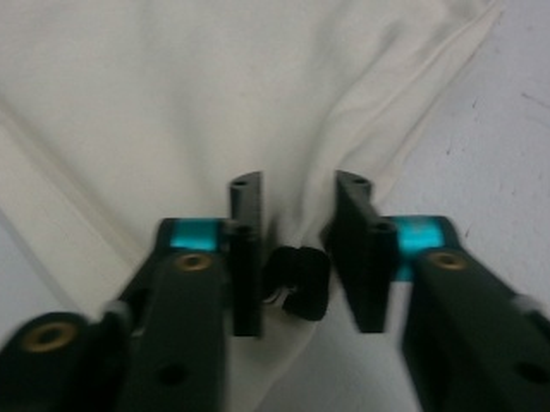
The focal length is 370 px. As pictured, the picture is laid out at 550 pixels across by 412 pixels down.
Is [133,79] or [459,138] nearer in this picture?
[459,138]

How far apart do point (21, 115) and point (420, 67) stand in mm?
168

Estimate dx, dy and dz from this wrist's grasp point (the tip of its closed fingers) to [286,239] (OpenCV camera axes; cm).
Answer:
(-0.1, 0.3, -0.9)

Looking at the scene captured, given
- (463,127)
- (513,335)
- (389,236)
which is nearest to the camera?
(513,335)

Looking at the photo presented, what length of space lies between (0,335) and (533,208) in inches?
6.84

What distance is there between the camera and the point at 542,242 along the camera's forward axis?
0.120 meters

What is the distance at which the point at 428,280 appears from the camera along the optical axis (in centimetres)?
6.6

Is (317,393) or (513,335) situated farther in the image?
(317,393)

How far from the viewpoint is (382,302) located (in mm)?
80

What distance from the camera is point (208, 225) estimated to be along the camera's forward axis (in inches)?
3.29

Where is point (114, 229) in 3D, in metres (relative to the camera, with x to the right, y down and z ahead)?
(-0.056, 0.008, 0.127)

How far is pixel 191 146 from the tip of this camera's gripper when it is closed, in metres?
0.055

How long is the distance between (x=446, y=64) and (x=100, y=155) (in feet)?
0.468

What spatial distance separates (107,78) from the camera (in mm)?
164

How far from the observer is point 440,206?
128 millimetres

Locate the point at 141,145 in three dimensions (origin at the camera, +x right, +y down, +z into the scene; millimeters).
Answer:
(-53, -24, 145)

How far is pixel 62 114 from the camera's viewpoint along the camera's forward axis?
15.5 cm

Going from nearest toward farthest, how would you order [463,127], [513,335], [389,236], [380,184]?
1. [513,335]
2. [389,236]
3. [380,184]
4. [463,127]

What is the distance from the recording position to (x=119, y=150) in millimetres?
144

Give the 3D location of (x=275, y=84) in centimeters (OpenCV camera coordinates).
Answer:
(0.0, -5.1, 15.6)

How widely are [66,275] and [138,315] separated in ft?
0.229

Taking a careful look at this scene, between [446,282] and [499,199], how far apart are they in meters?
0.080

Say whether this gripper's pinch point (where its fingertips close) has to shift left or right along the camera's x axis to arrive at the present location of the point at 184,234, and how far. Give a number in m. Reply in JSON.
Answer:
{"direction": "left", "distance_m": 0.024}

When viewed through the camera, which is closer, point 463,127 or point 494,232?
point 494,232

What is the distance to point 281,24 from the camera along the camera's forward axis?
0.174 metres

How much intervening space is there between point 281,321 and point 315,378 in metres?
0.021

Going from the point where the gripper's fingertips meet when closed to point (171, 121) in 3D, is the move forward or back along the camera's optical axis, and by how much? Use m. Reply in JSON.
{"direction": "forward", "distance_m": 0.037}
